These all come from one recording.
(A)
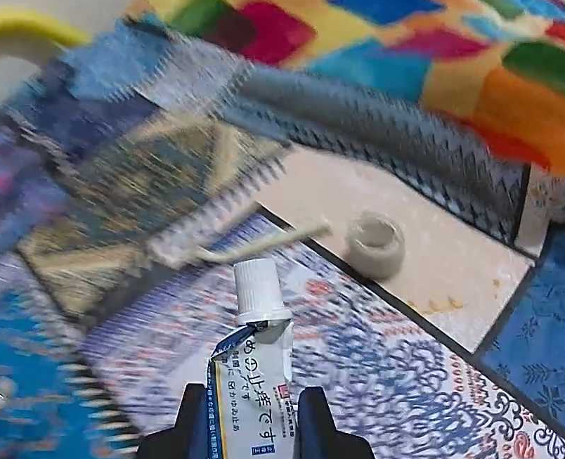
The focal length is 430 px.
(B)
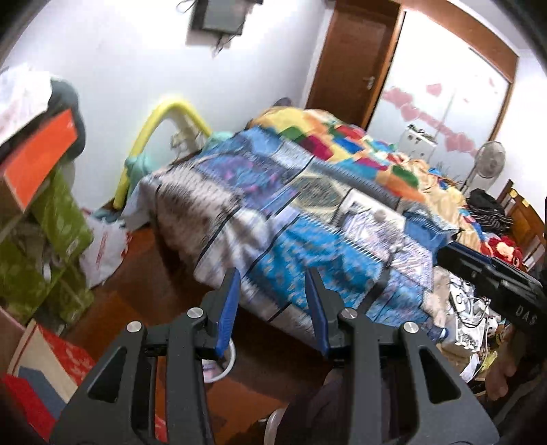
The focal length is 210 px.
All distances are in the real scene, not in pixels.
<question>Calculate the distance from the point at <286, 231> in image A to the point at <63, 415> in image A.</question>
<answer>roughly 20.1cm</answer>
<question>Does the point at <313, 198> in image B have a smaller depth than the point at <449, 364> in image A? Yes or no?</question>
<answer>no</answer>
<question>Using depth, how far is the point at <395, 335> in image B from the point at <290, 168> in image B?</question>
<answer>roughly 67.2cm</answer>
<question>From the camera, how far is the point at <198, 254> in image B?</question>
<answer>roughly 45.6cm</answer>
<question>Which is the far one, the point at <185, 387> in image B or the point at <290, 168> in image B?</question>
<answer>the point at <290, 168> in image B</answer>
